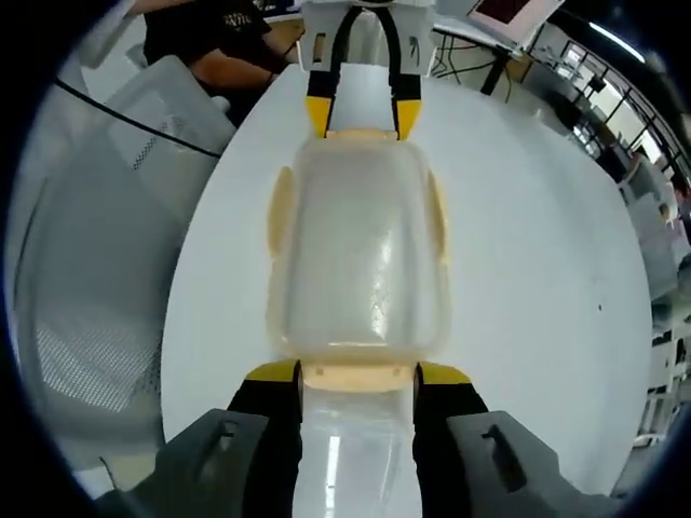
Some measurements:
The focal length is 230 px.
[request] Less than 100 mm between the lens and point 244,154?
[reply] no
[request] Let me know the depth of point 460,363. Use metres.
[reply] about 0.175 m
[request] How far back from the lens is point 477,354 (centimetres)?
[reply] about 17.8 cm
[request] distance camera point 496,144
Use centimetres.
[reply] about 28.7 cm
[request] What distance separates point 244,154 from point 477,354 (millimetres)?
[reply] about 339 mm
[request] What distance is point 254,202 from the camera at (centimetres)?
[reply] about 21.5 cm
